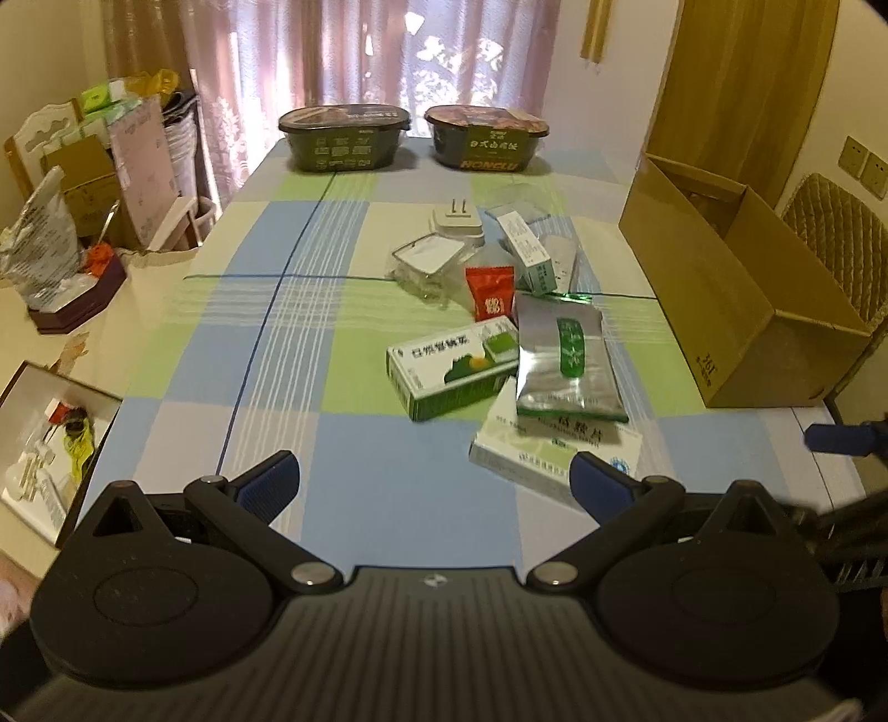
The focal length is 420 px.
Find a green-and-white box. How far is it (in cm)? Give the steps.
Location: (445, 372)
Endpoints: (446, 332), (467, 405)
Size in the image = sqrt((467 - 446)**2 + (405 - 332)**2) = 76 px
Physical size ~ 6.2 cm
Depth = focal length * physical size / size in the image = 420 * 6.2 / 76 = 34.3 cm
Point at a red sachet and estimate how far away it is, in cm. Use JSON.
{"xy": [492, 286], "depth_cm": 38.5}
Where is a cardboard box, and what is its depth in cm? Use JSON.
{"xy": [766, 329], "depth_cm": 26.5}
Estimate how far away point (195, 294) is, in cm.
39.6
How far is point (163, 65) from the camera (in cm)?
108.4
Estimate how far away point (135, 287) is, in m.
0.787
